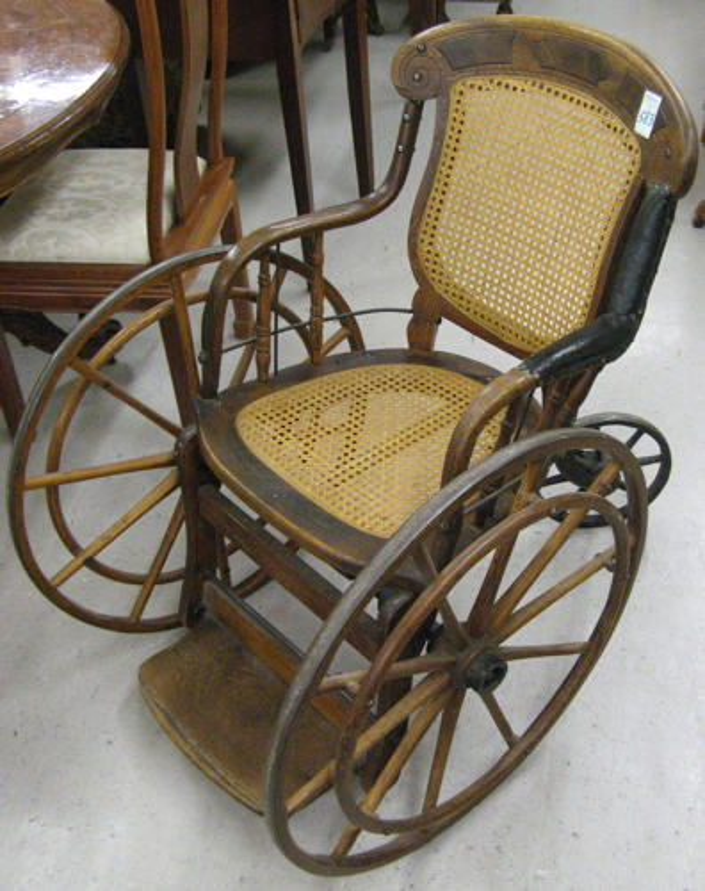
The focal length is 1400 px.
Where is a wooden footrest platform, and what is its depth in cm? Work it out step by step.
Position in the image: (228, 711)
Edge pixels: (159, 653), (305, 781)
Apparent span = √((305 − 159)² + (781 − 653)²) = 194 px
True span ≈ 27.6 cm
Depth = focal length × true span / apparent span = 1400 × 27.6 / 194 = 199.2 cm
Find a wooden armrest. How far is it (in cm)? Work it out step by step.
Position in the image: (298, 230)
Edge pixels: (202, 344), (419, 123)
Apparent span = √((419 − 202)² + (344 − 123)²) = 310 px
True span ≈ 41.8 cm
Depth = focal length × true span / apparent span = 1400 × 41.8 / 310 = 188.8 cm
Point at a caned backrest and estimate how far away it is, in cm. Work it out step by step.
Position in the image: (533, 170)
Edge pixels: (497, 344), (565, 24)
Apparent span = √((565 − 497)² + (344 − 24)²) = 327 px
True span ≈ 44.2 cm
Depth = focal length × true span / apparent span = 1400 × 44.2 / 327 = 189.2 cm
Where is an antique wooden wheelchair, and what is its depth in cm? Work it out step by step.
Position in the image: (380, 458)
Edge pixels: (216, 779), (607, 38)
Apparent span = √((607 − 216)² + (779 − 38)²) = 838 px
True span ≈ 113.8 cm
Depth = focal length × true span / apparent span = 1400 × 113.8 / 838 = 190.1 cm
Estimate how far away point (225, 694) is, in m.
2.002
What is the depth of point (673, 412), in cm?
256.0
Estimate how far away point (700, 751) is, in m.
2.001
